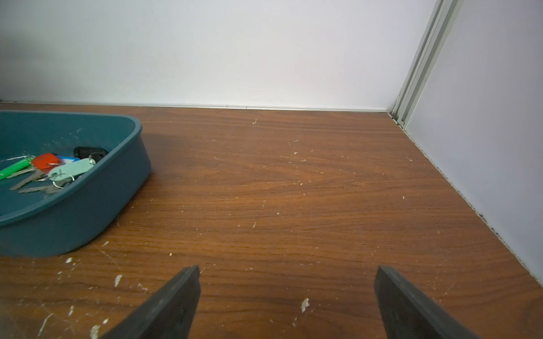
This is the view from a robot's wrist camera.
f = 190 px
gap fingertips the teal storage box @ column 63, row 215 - 20.5 cm
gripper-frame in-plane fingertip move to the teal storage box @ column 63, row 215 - left 19.2 cm, down 2.2 cm
